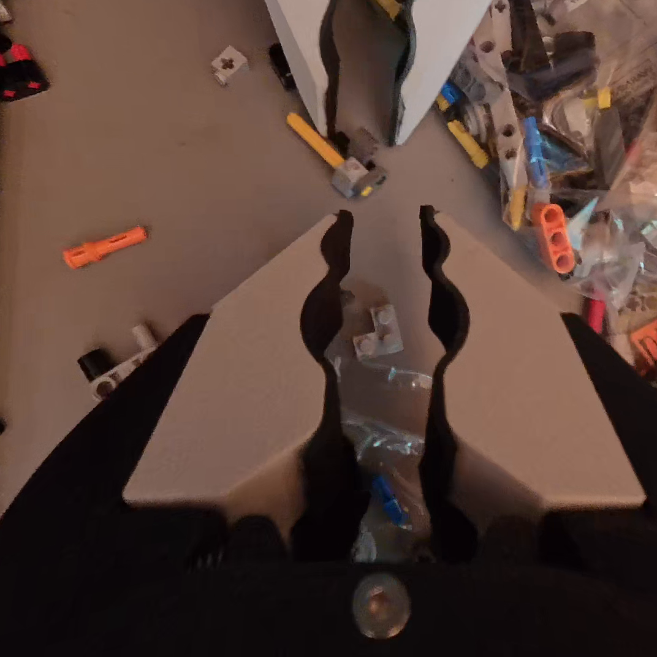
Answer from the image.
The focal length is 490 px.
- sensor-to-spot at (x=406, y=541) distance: 6.5 inches
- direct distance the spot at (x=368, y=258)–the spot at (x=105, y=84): 4.4 inches
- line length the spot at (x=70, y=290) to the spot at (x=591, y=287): 6.8 inches
